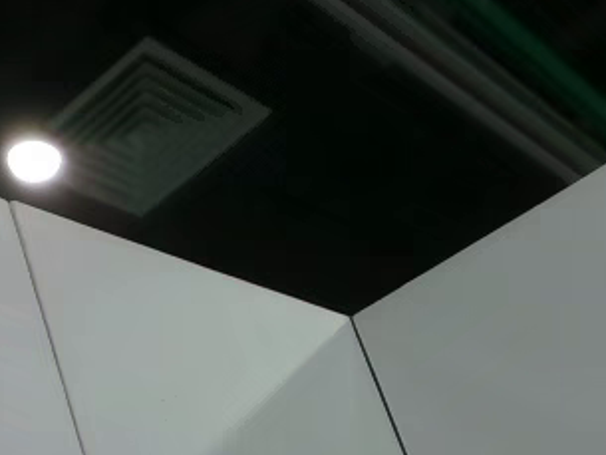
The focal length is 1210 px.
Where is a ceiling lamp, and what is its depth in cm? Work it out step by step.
Position in the image: (32, 159)
Edges: (6, 161), (62, 161)
Size in the image = 62 - 6 = 56 px
Real size ≈ 13.6 cm
Depth = focal length × real size / size in the image = 1210 × 13.6 / 56 = 293.9 cm
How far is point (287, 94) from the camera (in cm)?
328.5
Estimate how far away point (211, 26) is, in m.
3.095
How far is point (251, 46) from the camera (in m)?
3.176
